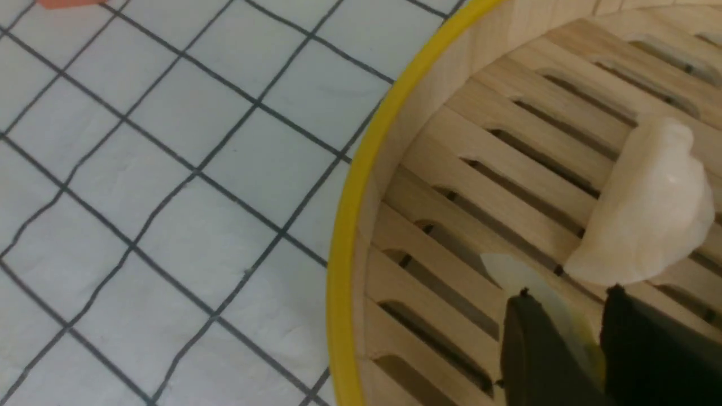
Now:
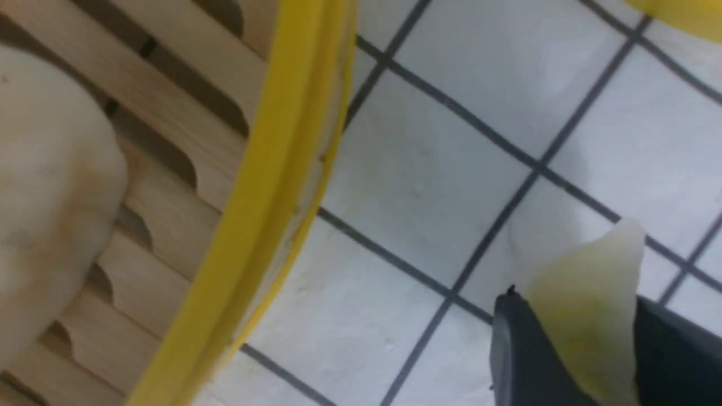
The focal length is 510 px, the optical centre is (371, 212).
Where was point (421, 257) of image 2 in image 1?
out of view
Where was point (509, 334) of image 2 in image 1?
on the gripper
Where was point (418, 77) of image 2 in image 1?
out of view
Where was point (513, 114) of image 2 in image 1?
out of view
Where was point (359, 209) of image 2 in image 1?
out of view
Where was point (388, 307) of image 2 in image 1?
out of view
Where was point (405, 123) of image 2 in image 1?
out of view
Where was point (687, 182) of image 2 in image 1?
out of view
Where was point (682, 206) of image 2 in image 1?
out of view
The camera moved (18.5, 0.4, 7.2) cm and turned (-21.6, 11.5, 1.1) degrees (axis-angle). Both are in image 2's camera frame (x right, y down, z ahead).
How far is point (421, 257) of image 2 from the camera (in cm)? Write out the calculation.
Same point in image 1: out of view, so can't triangulate
Estimated depth ~ 14.4 cm
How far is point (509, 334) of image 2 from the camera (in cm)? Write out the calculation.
Same point in image 1: it moves with the camera, so can't triangulate
Estimated depth ~ 9.4 cm
